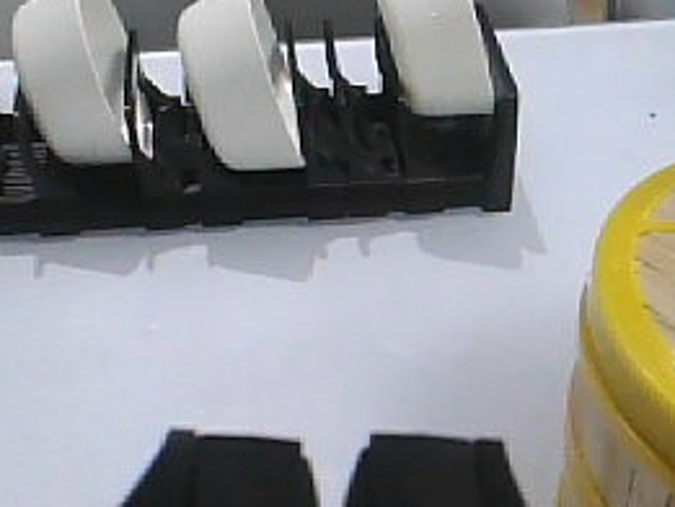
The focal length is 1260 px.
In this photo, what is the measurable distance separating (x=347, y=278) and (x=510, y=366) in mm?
109

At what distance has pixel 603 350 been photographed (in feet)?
1.439

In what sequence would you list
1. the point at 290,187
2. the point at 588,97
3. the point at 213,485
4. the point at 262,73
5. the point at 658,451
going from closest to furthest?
the point at 213,485 < the point at 658,451 < the point at 262,73 < the point at 290,187 < the point at 588,97

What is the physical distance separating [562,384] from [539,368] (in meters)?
0.015

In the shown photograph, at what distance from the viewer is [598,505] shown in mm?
466

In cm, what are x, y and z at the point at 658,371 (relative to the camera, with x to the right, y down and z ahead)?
(10.5, 3.8, 41.6)

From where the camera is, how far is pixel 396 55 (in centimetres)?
69.9

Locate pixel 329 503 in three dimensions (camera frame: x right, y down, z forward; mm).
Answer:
(-3, 112, 569)

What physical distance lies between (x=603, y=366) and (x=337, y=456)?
0.609 ft

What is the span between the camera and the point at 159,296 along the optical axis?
0.685 m

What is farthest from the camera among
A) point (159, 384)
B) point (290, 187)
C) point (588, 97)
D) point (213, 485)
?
point (588, 97)

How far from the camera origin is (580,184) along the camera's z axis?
2.512 ft

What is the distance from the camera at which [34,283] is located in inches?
27.40

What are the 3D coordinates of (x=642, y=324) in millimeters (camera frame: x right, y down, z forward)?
(104, 24, 433)

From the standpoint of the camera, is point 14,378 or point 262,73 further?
point 262,73

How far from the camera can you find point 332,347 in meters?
0.651

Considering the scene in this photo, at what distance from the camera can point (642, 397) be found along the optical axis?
16.43 inches

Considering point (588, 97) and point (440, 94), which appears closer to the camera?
point (440, 94)

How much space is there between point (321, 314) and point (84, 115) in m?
0.171

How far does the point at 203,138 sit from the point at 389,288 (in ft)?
0.465

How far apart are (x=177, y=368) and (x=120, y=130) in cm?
14.7

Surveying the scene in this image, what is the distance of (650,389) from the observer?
0.414m

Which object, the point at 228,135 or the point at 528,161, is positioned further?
the point at 528,161
